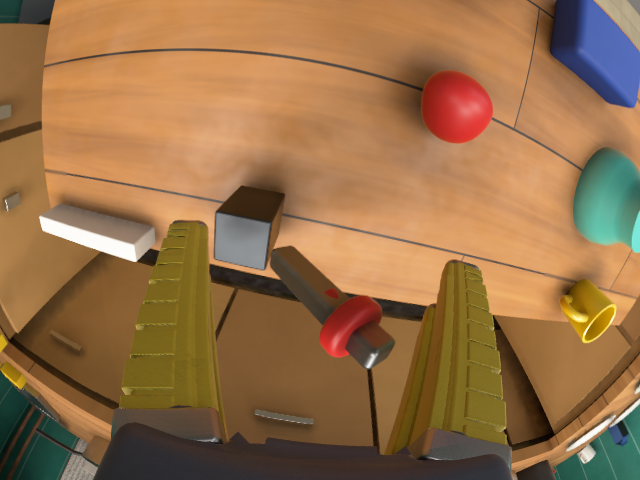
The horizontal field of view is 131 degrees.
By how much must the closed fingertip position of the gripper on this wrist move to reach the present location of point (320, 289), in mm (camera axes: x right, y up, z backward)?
(-2, -8, -2)

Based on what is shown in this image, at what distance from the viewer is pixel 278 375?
0.882 m

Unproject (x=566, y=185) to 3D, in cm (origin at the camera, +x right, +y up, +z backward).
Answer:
(25.8, 5.7, -20.9)

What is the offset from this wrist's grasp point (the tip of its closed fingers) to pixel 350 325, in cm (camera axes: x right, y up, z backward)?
(1.2, -2.0, 2.3)

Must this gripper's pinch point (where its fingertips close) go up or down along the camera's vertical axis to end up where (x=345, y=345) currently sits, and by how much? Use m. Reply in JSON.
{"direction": "down", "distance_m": 0.033}

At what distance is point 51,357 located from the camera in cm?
60.3

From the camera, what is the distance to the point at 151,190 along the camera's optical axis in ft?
0.763

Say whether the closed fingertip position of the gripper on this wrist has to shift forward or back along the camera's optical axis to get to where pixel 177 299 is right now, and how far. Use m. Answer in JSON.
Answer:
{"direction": "back", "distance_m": 0.066}

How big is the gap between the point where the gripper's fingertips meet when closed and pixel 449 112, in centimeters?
12.8

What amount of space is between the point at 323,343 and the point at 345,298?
0.091 ft

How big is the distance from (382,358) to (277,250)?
90 millimetres

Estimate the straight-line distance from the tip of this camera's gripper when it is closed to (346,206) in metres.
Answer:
0.102

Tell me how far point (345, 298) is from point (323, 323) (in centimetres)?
1.8

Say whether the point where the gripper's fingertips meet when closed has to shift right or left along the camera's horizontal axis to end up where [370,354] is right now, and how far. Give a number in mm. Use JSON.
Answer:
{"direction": "right", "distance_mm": 21}

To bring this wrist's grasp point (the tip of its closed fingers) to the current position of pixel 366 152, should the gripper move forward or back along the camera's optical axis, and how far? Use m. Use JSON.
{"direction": "forward", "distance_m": 0.066}

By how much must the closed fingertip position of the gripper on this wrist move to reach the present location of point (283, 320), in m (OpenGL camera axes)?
(-0.154, -0.317, -0.980)

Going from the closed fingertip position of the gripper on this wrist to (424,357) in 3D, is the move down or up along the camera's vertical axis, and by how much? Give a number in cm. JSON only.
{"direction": "down", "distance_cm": 3.4}

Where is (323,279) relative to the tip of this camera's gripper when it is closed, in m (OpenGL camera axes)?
(0.000, -0.003, -0.010)

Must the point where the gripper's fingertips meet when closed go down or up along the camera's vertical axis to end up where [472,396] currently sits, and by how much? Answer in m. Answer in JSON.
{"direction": "down", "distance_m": 0.024}

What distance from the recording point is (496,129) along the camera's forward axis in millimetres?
194
